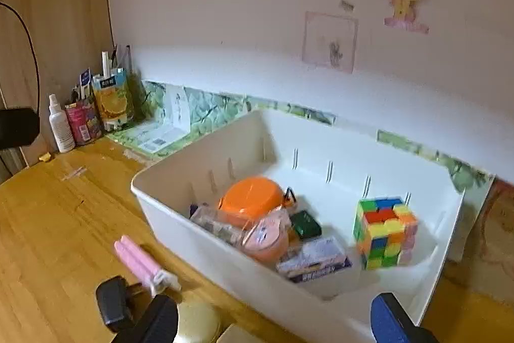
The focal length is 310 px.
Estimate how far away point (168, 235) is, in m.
0.320
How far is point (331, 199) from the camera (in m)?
0.421
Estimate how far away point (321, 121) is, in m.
0.408
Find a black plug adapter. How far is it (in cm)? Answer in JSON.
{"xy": [115, 303], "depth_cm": 26.8}
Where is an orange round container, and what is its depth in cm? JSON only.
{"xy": [252, 200], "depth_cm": 35.1}
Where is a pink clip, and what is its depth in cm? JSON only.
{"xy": [140, 257], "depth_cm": 31.7}
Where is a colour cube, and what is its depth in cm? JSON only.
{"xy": [384, 232], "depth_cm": 29.2}
